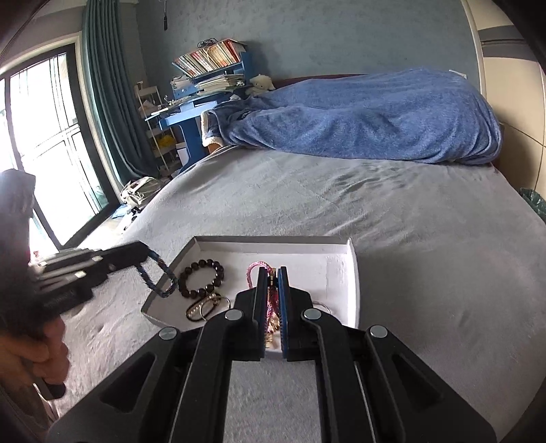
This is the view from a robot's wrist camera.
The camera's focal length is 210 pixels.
> Please report the distance between the lens and the spot at column 370, row 102. Reply in plain English.
The distance between the lens and the spot at column 370, row 102 is 72.5 cm.
> Is the spot at column 348, row 202 located more distant from the camera compared to the spot at column 416, row 273? (yes/no)
yes
> depth from camera for the spot at column 180, row 290
Reply in plain English.
By my estimate, the spot at column 180, row 290 is 32.0 cm from the camera.
> Which is at less depth: the spot at column 155, row 104 or the spot at column 417, row 214? Reply in plain English.
Of the two, the spot at column 155, row 104 and the spot at column 417, row 214, the one nearest the camera is the spot at column 417, row 214.
> I'd like to know the distance between the spot at column 416, row 273 and the spot at column 348, row 202. Reply in plain English.
The straight-line distance between the spot at column 416, row 273 and the spot at column 348, row 202 is 23.5 cm.
> Depth estimate for the spot at column 436, row 309, please. Reply in plain English.
The camera is separated from the spot at column 436, row 309 by 20.4 cm.
